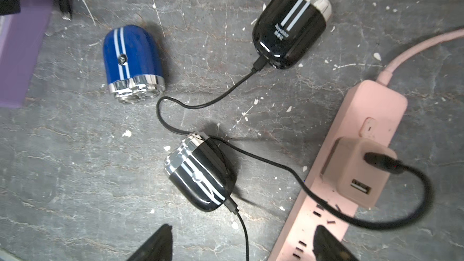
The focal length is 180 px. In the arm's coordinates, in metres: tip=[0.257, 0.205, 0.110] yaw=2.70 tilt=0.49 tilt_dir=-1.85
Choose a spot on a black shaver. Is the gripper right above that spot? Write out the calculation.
Black shaver: at (201, 172)
Spot straight below the gripper: (254, 181)
Error right in the image ≈ -0.049 m
Error up in the image ≈ 0.015 m
Image right, in the arm's axes = (cos(yaw), sin(yaw)) = (cos(2.70), sin(2.70)) = (-0.904, 0.427)
Image up, in the arm's axes = (-sin(yaw), cos(yaw)) = (-0.427, -0.904)
Move = error right × image right + error up × image up = -0.049 × (-0.904, 0.427) + 0.015 × (-0.427, -0.904) = (0.038, -0.034) m
Goal = tip + move = (0.257, 0.205) + (0.038, -0.034) = (0.295, 0.171) m
Length of the move = √(0.038² + (-0.034)²) = 0.051 m
Lined up (within 0.02 m)? 0.051 ≥ 0.02, so no
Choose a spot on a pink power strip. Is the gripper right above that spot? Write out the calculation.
Pink power strip: at (366, 103)
Spot straight below the gripper: (254, 181)
Error right in the image ≈ 0.103 m
Error up in the image ≈ 0.076 m
Image right, in the arm's axes = (cos(yaw), sin(yaw)) = (cos(2.70), sin(2.70)) = (-0.904, 0.427)
Image up, in the arm's axes = (-sin(yaw), cos(yaw)) = (-0.427, -0.904)
Move = error right × image right + error up × image up = 0.103 × (-0.904, 0.427) + 0.076 × (-0.427, -0.904) = (-0.126, -0.025) m
Goal = tip + move = (0.257, 0.205) + (-0.126, -0.025) = (0.131, 0.180) m
Length of the move = √((-0.126)² + (-0.025)²) = 0.128 m
Lined up (within 0.02 m)? 0.128 ≥ 0.02, so no
